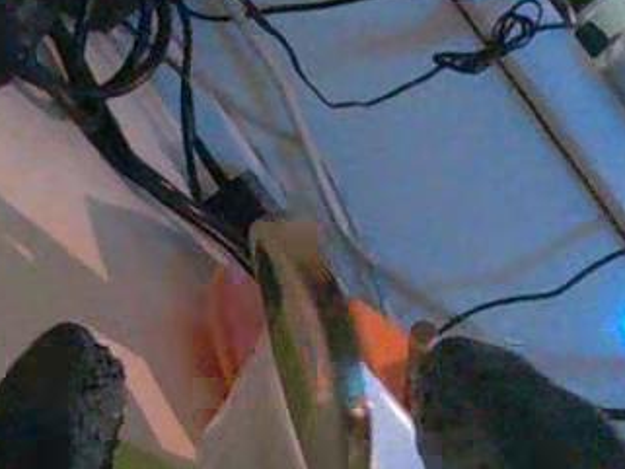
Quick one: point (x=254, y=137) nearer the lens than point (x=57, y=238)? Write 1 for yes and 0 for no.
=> 0
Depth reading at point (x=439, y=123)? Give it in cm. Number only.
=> 52
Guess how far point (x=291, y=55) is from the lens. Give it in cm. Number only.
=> 53
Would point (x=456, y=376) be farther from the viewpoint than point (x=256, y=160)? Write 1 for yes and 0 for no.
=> 0
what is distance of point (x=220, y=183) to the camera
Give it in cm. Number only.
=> 50
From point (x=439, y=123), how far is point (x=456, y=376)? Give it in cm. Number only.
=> 44
